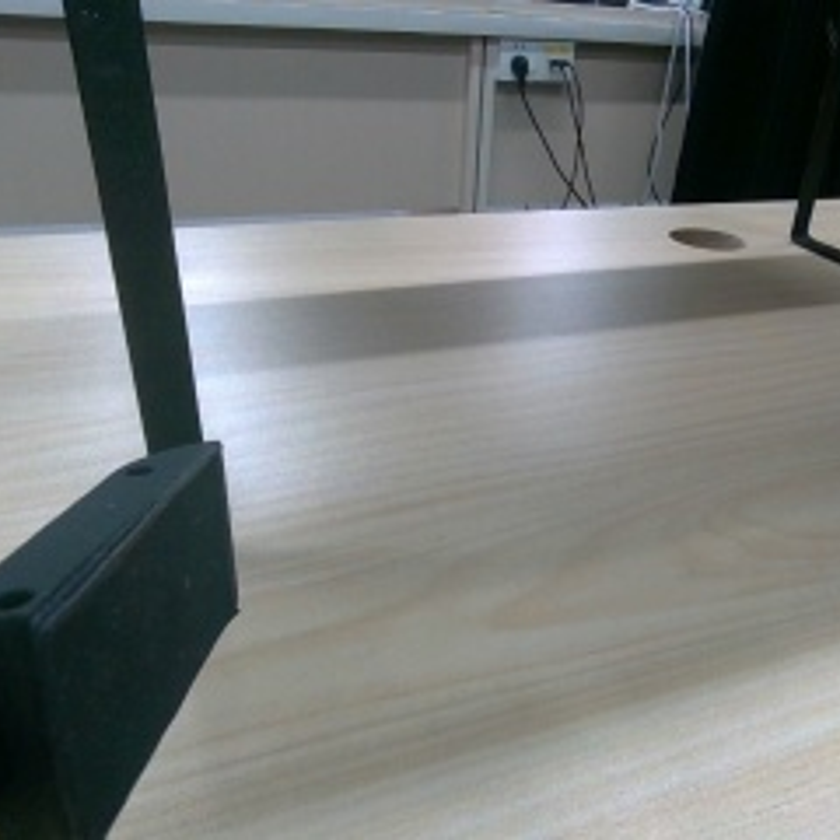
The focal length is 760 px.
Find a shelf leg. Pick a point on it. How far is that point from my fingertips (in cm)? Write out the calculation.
Where the fingertips would meet: pixel (554, 473), depth ≈ 11.4 cm
Shelf leg: pixel (134, 225), depth ≈ 12.7 cm
Ahead = object depth - fingertip depth = 12.7 - 11.4 = 1.3 cm
Right of the fingertips ≈ -6.9 cm
Down from the fingertips ≈ -4.1 cm
Total distance = √(ahead² + right² + down²) = √(1.3² + (-6.9)² + (-4.1)²) = 8.1 cm
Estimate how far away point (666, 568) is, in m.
0.172
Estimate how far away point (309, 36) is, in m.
1.343
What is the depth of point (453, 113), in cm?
151.4
